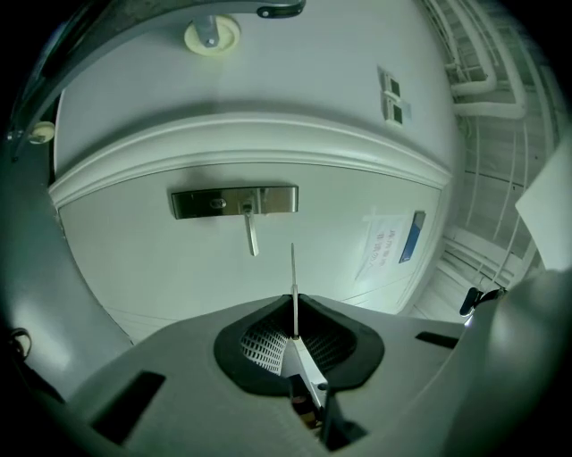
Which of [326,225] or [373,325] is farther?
[326,225]

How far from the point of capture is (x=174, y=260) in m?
0.334

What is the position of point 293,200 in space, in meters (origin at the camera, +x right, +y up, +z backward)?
(0.011, 0.072, -0.348)

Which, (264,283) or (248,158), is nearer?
(248,158)

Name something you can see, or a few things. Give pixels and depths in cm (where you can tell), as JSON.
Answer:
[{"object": "thin metal key", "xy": [293, 284]}, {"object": "steel lock plate", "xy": [235, 203], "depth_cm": 31.3}, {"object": "lever handle", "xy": [252, 235], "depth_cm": 29.7}]

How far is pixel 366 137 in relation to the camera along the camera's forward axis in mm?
305

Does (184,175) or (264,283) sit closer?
(184,175)

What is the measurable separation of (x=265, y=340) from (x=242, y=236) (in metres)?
0.322

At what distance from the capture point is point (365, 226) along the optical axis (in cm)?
44.7

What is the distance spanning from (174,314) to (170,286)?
0.578 ft

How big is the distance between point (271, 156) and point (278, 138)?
0.045m

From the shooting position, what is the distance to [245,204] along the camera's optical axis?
27.9 centimetres

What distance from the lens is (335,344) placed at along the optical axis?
0.183 ft

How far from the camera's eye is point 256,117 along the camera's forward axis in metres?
0.237

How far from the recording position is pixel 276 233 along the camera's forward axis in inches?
14.94

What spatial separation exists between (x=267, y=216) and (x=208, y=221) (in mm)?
158

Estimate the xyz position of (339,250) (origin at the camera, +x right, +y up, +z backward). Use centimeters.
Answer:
(17.5, -8.0, -45.7)

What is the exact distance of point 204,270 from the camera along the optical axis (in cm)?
36.9
